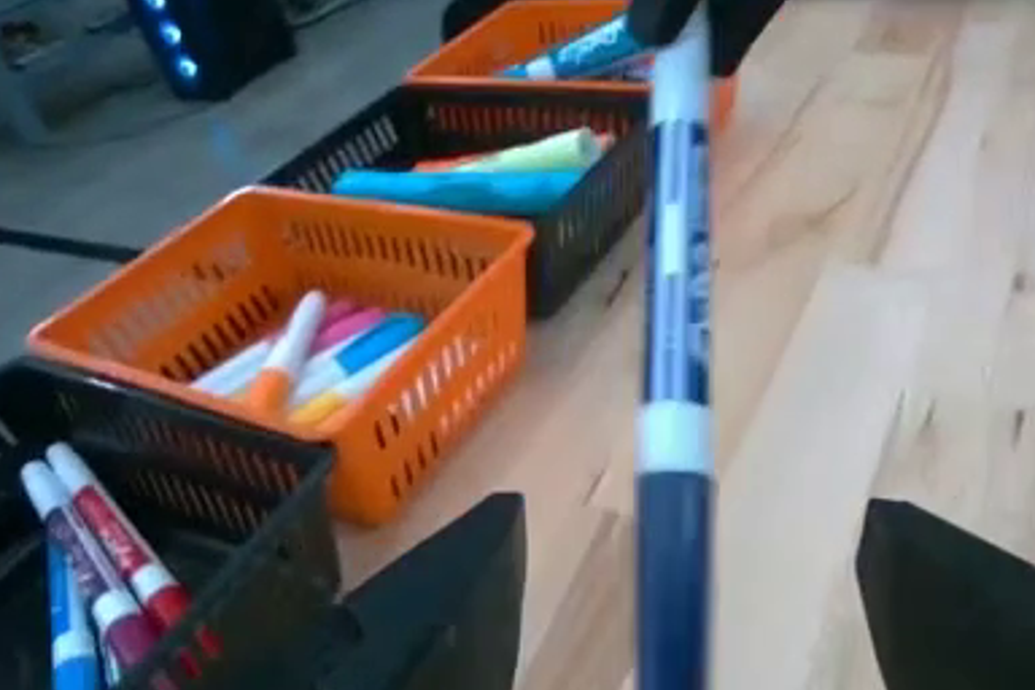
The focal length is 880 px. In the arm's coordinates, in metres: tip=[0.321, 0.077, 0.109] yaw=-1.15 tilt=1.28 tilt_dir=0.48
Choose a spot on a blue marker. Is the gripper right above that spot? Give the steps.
Blue marker: pixel (675, 427)
Spot straight below the gripper: (715, 617)
Offset right in the picture ~ -0.002 m
Offset up in the picture ~ 0.022 m
Picture right, in the arm's axes = (cos(yaw), sin(yaw)) = (cos(-1.15), sin(-1.15)) = (0.408, -0.913)
Picture up, in the arm's axes = (-sin(yaw), cos(yaw)) = (0.913, 0.408)
Move = offset right * picture right + offset up * picture up = -0.002 * (0.408, -0.913) + 0.022 * (0.913, 0.408) = (0.019, 0.011) m
Goal = tip + move = (0.321, 0.077) + (0.019, 0.011) = (0.340, 0.088) m
Length of the move = sqrt(0.019**2 + 0.011**2) = 0.022 m
Lined up (within 0.02 m)? 0.022 >= 0.02, so no
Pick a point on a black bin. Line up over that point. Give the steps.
Black bin: pixel (424, 122)
Spot straight below the gripper: (715, 617)
Offset right in the picture ~ -0.123 m
Offset up in the picture ~ 0.357 m
Picture right, in the arm's axes = (cos(yaw), sin(yaw)) = (cos(-1.15), sin(-1.15)) = (0.408, -0.913)
Picture up, in the arm's axes = (-sin(yaw), cos(yaw)) = (0.913, 0.408)
Move = offset right * picture right + offset up * picture up = -0.123 * (0.408, -0.913) + 0.357 * (0.913, 0.408) = (0.276, 0.258) m
Goal = tip + move = (0.321, 0.077) + (0.276, 0.258) = (0.597, 0.335) m
Length of the move = sqrt(0.276**2 + 0.258**2) = 0.378 m
Lined up to begin with (within 0.02 m)? 0.378 >= 0.02, so no
